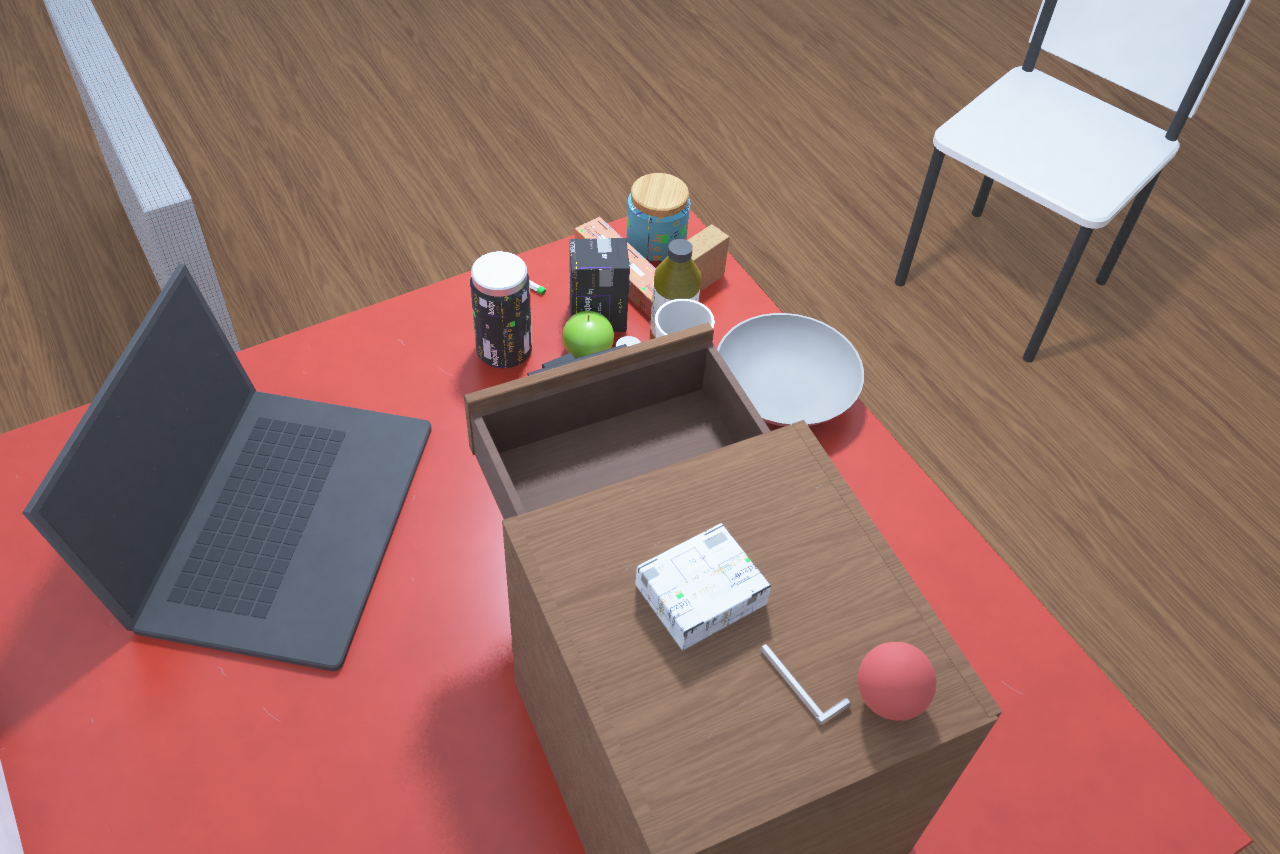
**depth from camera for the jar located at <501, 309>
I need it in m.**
1.42 m from the camera.

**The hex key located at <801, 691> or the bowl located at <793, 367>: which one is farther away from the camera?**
It's the bowl.

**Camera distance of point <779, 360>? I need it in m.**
It's 1.54 m away.

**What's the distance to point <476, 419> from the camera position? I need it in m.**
Around 1.10 m.

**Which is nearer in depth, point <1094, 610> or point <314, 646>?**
It looks like point <314, 646> is nearer.

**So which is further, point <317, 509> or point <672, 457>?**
Point <317, 509> is farther.

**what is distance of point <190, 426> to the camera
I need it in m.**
Estimated at 1.32 m.

